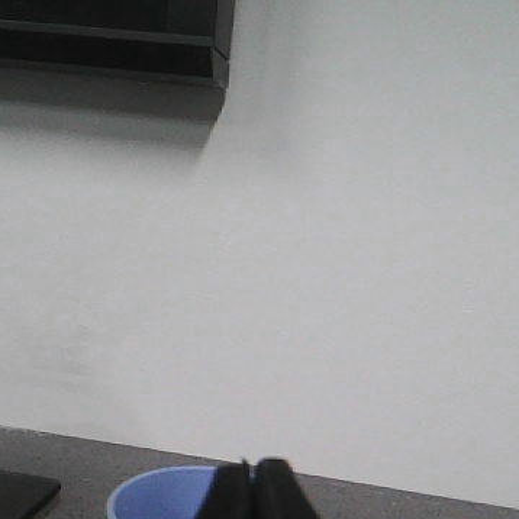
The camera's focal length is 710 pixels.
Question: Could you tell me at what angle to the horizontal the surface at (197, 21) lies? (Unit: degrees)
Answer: About 83 degrees.

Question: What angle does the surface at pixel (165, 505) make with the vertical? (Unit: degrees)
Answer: About 22 degrees.

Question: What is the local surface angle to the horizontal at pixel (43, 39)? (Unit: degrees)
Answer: About 72 degrees.

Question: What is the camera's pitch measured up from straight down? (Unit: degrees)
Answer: About 83 degrees.

